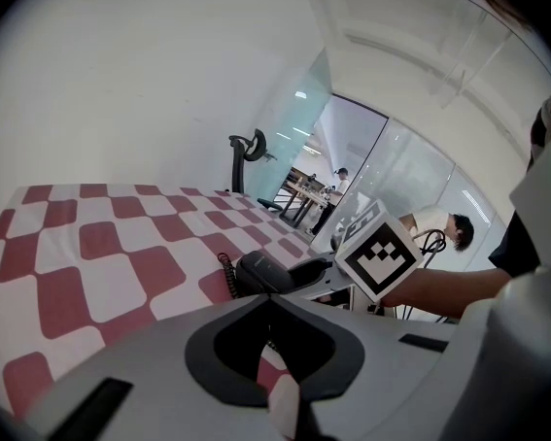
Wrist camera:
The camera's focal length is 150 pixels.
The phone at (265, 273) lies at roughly 20 cm from the camera.
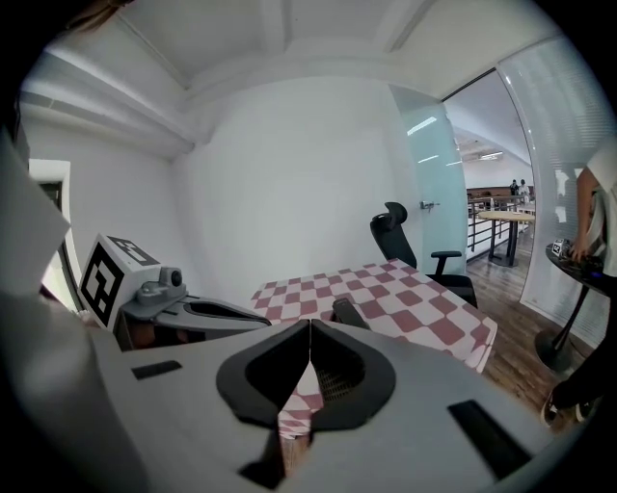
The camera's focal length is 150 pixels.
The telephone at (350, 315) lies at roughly 36 cm from the camera.
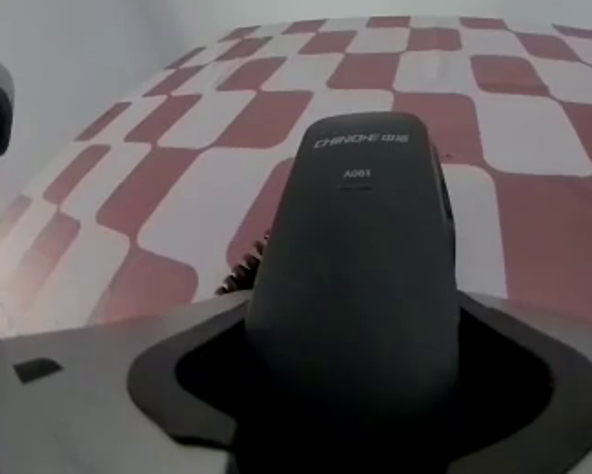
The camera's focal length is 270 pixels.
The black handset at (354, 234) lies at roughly 10 cm from the camera.
